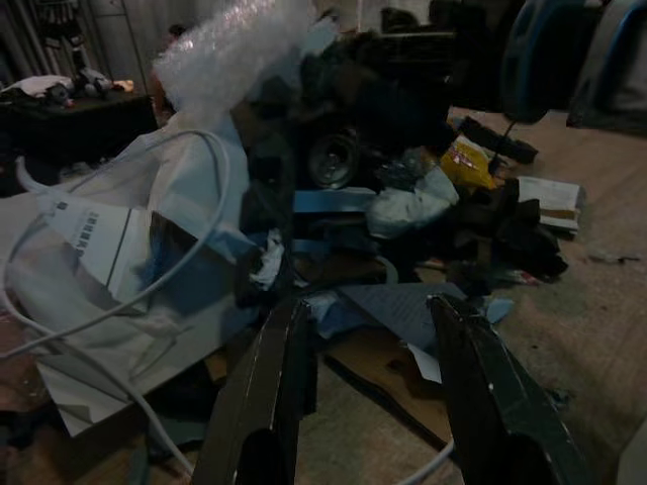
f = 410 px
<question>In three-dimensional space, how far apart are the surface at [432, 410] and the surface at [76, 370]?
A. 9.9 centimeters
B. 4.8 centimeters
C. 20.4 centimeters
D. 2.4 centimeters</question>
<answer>C. 20.4 centimeters</answer>
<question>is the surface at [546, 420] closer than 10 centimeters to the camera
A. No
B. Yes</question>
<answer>B. Yes</answer>
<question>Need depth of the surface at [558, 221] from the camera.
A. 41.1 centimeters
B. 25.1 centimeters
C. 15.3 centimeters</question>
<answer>A. 41.1 centimeters</answer>
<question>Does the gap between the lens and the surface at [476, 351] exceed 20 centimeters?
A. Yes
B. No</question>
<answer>B. No</answer>
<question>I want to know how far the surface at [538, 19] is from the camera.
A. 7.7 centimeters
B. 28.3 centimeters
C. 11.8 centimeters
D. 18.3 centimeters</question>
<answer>D. 18.3 centimeters</answer>
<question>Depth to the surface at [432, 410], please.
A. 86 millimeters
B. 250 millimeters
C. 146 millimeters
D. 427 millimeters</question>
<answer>B. 250 millimeters</answer>
